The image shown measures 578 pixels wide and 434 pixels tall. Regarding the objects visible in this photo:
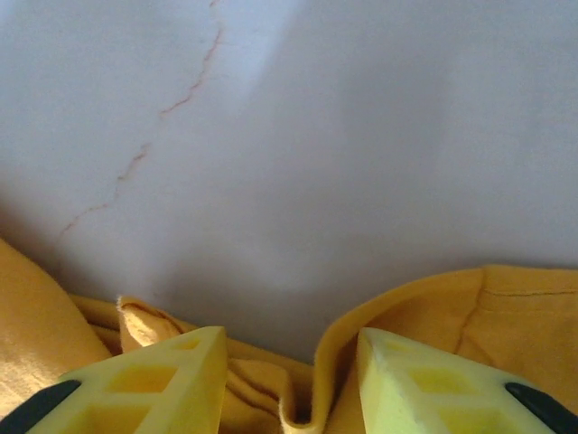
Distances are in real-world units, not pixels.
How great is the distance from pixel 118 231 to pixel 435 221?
0.11 metres

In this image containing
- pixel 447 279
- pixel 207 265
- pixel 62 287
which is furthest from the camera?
pixel 62 287

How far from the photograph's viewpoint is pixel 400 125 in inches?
3.71

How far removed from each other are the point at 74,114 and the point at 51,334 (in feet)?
0.24

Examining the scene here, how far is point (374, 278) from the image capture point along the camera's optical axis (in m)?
0.11

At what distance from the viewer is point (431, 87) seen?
90 millimetres

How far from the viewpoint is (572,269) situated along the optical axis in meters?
0.09

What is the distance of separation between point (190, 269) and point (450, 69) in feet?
0.33

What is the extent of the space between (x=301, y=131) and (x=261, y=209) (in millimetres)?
27

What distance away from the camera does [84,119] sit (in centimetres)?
11.8

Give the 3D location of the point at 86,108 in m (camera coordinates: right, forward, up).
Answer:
(-0.066, 0.116, 0.036)

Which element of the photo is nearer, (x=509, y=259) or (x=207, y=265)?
(x=509, y=259)

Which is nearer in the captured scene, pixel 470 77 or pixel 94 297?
pixel 470 77

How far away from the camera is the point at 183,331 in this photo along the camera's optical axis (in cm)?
11.3

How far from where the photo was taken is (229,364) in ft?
0.37

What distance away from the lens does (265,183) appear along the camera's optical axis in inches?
4.28

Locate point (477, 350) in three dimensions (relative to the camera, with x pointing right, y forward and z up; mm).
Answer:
(53, 99, -37)
